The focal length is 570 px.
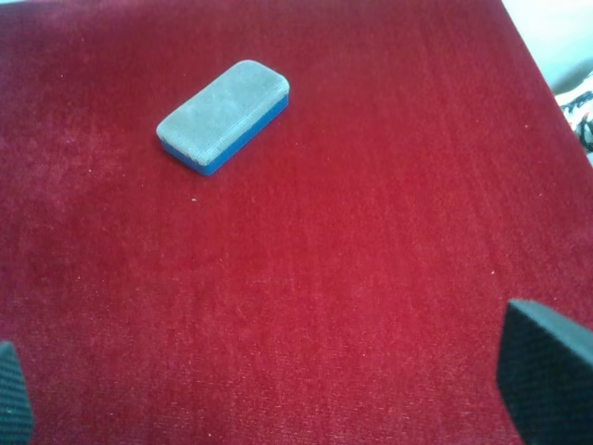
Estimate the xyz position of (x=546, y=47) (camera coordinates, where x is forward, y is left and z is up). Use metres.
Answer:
(0.801, -0.339, 0.261)

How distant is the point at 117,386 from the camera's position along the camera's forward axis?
364mm

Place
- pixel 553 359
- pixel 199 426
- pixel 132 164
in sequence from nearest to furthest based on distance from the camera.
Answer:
pixel 553 359 → pixel 199 426 → pixel 132 164

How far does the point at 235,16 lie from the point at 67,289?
31.9 cm

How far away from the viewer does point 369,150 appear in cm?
47.1

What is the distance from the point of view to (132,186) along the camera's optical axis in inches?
17.74

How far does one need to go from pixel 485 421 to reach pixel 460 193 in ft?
0.573

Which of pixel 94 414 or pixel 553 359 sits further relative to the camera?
pixel 94 414

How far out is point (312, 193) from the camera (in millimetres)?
447

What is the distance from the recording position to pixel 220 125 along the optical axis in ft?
1.476

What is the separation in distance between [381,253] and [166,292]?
0.513ft

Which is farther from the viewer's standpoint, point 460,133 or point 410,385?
point 460,133

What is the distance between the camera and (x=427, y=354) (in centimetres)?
37.5

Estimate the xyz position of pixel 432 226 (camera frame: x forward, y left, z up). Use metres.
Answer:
(0.429, -0.097, 0.006)

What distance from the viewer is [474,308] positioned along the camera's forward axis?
0.393m

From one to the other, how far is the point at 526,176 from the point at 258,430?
0.284 meters

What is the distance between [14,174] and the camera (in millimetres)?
458

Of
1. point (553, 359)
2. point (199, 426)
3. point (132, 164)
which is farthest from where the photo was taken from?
point (132, 164)

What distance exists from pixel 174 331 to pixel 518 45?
40.9 cm

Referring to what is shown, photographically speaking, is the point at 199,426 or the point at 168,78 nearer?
the point at 199,426

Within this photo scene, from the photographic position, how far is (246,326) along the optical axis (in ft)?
1.262

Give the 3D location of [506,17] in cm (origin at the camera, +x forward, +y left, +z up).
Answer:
(56.5, -20.0, 21.4)

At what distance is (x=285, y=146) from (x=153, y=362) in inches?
8.08
